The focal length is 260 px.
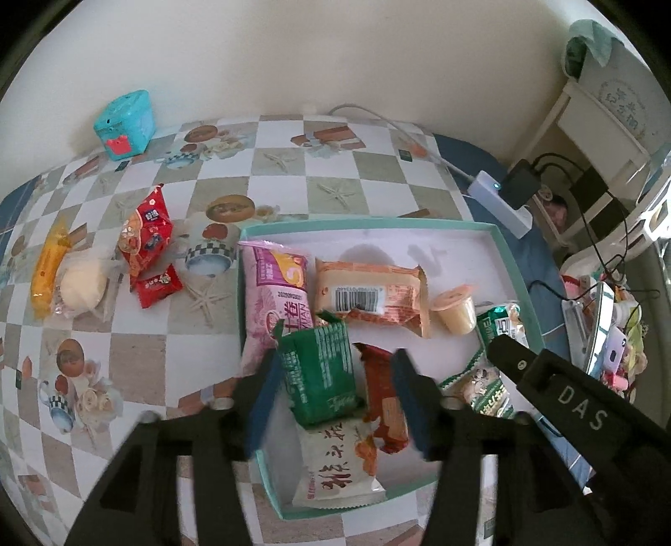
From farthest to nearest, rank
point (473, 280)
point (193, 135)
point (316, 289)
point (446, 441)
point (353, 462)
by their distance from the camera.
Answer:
1. point (193, 135)
2. point (473, 280)
3. point (316, 289)
4. point (353, 462)
5. point (446, 441)

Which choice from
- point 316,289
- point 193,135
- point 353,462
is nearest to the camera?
point 353,462

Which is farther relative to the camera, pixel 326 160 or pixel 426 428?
pixel 326 160

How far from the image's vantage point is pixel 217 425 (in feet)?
0.211

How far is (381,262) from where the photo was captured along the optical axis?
0.247 metres

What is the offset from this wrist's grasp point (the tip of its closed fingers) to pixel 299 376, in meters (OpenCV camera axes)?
(-0.021, 0.019, 0.021)

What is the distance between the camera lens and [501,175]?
0.394 metres

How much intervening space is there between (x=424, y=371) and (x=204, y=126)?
1.433 ft

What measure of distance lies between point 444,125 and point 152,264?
512mm

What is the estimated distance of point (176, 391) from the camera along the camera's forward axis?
167mm

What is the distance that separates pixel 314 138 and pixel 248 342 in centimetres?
29.5

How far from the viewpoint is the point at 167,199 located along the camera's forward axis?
9.44 inches

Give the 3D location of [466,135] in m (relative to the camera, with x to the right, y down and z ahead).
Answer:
(0.268, -0.311, 0.405)

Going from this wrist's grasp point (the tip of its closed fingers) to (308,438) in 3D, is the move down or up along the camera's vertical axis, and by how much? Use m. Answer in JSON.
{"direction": "down", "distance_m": 0.069}

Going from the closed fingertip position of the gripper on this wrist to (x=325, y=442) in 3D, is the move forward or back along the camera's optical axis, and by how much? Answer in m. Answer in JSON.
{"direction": "forward", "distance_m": 0.025}

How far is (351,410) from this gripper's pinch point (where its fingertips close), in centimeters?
6.0

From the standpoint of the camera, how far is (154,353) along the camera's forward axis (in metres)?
0.175

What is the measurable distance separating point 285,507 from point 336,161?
0.373m

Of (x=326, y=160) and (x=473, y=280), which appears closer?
(x=473, y=280)

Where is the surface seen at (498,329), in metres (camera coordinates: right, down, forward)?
(0.157, 0.039, 0.208)

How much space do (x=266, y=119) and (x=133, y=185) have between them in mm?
217

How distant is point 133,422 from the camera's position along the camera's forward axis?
0.145 meters

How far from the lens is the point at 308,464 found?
14.2 centimetres

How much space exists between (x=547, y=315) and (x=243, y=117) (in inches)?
21.13

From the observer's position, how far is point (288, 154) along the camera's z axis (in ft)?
0.976

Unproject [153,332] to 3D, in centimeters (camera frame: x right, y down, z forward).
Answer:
(-15.8, 3.8, 18.3)

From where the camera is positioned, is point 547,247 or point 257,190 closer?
point 257,190
